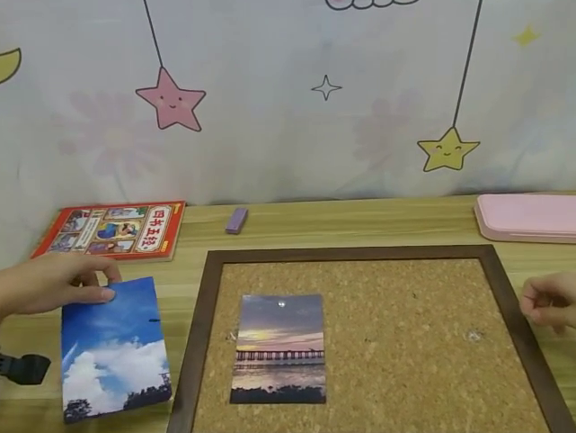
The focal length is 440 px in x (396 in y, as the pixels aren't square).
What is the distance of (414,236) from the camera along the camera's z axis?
63.8 cm

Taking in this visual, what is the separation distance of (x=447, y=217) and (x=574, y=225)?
16.4 centimetres

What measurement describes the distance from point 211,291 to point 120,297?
0.392 feet

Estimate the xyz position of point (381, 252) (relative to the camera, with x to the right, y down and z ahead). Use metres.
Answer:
(0.130, 0.056, 0.613)

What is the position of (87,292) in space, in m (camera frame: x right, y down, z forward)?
(-0.211, 0.088, 0.460)

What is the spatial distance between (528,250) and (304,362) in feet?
1.144

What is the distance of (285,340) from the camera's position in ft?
1.675

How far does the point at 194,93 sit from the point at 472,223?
0.452 m

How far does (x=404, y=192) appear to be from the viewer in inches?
28.13

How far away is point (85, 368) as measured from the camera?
17.39 inches

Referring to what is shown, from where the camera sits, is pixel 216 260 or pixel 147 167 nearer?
pixel 216 260

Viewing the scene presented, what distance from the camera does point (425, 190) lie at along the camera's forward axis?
710mm

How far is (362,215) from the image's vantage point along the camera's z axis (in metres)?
0.691

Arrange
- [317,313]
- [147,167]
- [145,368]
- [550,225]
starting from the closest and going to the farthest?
1. [145,368]
2. [317,313]
3. [550,225]
4. [147,167]

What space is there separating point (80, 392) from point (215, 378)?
0.443 feet

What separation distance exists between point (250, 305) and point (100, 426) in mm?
215

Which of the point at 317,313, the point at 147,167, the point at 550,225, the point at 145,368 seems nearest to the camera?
the point at 145,368

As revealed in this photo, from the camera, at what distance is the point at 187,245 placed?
65.3cm

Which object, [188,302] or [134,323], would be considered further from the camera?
[188,302]

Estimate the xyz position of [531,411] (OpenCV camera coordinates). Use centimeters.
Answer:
(24.1, 21.5, 43.3)

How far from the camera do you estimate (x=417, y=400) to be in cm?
44.8

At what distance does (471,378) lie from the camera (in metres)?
0.465

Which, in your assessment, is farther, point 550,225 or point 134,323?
point 550,225
